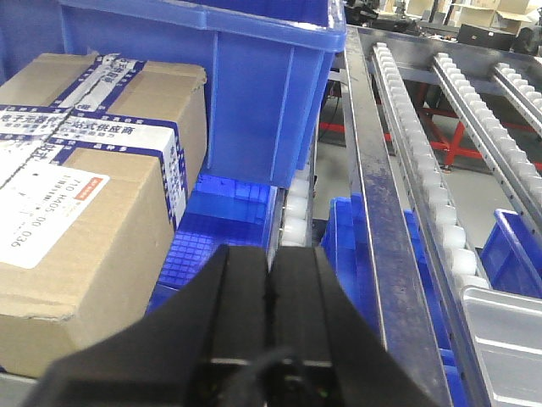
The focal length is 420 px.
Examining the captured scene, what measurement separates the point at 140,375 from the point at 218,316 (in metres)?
0.03

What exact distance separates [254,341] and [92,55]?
34.7 centimetres

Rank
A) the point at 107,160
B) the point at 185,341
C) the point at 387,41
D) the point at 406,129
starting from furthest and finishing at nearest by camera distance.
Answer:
the point at 387,41 → the point at 406,129 → the point at 107,160 → the point at 185,341

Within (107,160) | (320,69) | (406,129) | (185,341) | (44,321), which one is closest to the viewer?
(185,341)

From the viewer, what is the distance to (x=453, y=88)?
823 mm

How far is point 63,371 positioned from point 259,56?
0.32 meters

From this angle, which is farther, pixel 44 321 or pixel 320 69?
pixel 320 69

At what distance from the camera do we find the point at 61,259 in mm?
207

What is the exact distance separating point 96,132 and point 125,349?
25.9 centimetres

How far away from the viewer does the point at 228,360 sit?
0.07 m

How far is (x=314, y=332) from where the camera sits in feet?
0.26

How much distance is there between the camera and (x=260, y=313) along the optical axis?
89 mm

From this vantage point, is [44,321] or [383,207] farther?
[383,207]

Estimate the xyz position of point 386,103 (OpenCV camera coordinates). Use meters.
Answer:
(0.230, -0.150, 0.775)

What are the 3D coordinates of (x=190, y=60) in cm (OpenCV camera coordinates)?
(-6.0, -10.6, 36.0)

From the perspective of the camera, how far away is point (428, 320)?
30.5 centimetres

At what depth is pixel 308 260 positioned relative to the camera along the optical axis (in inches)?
4.23

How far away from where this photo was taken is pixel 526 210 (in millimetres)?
520

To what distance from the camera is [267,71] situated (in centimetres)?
35.9

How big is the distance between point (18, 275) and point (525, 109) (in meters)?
0.91

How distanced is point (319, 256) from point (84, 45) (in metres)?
0.33

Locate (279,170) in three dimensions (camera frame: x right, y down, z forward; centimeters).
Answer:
(1.9, -1.4, 43.3)
